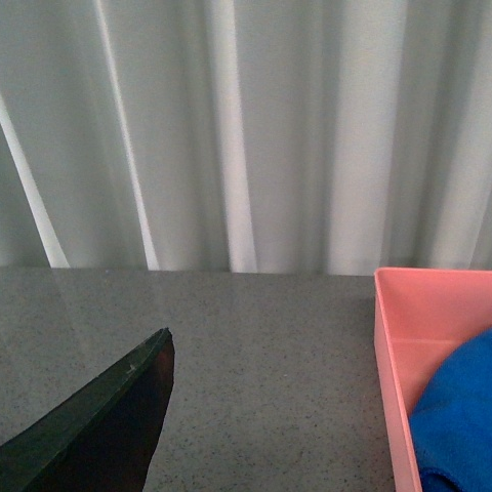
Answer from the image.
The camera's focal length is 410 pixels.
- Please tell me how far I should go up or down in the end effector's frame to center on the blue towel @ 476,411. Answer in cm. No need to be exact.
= down 24
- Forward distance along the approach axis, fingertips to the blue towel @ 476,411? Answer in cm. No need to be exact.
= 17
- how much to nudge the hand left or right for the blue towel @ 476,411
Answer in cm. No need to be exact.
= right 15
